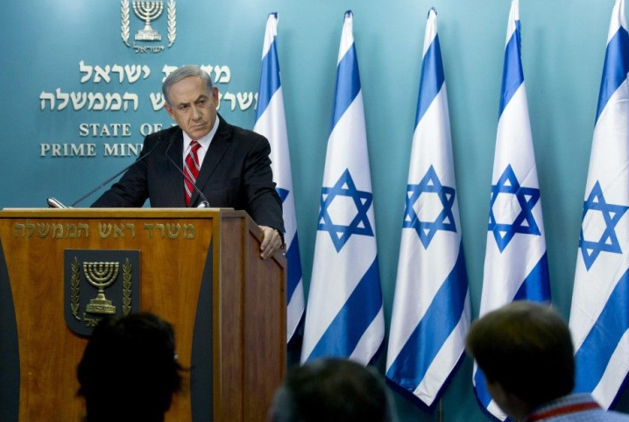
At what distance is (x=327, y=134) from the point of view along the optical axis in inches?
421

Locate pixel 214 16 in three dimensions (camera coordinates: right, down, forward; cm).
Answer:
(-60, -117, 1073)

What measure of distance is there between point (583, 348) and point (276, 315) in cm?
296

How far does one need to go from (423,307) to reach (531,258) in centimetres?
71

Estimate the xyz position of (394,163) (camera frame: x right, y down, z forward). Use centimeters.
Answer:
(47, -28, 1054)

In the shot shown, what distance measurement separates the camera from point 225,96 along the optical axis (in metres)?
10.7

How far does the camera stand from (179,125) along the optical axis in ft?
24.3

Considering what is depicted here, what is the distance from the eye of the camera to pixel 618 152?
9.41 metres

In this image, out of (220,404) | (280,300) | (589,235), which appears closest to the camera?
(220,404)

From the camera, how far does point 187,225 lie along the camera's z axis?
18.0ft

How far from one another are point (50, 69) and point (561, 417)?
775cm

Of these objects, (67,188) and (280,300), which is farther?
(67,188)

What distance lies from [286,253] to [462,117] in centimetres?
129

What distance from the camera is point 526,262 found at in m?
9.75

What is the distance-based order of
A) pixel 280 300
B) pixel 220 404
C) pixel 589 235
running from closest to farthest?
pixel 220 404 < pixel 280 300 < pixel 589 235

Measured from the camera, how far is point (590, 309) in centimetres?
947

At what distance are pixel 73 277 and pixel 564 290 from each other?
5.04 meters

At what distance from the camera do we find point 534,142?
10267 mm

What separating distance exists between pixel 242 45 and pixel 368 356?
2.03 m

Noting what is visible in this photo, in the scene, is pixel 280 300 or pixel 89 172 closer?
pixel 280 300

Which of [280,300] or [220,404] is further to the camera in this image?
[280,300]

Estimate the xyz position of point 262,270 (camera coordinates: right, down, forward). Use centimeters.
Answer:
(-19, 21, 641)

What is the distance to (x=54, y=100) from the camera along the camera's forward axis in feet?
35.6
